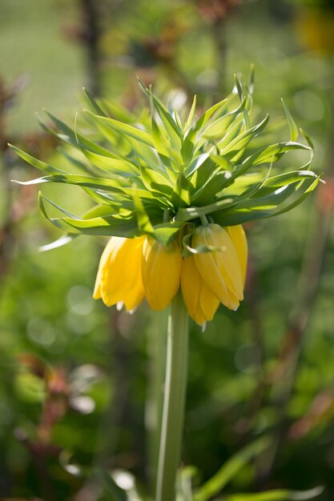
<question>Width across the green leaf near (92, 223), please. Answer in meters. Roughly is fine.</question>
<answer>0.01 meters</answer>
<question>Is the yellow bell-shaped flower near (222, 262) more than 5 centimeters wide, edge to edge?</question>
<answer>No</answer>
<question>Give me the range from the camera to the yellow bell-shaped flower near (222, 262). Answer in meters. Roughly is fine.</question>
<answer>0.63 meters</answer>
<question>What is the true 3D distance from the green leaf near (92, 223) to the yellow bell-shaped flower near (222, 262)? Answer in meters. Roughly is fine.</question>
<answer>0.08 meters</answer>
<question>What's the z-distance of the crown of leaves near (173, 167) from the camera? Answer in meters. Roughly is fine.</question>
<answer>0.65 meters</answer>
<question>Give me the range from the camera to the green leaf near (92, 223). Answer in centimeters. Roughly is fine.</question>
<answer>63 centimeters</answer>
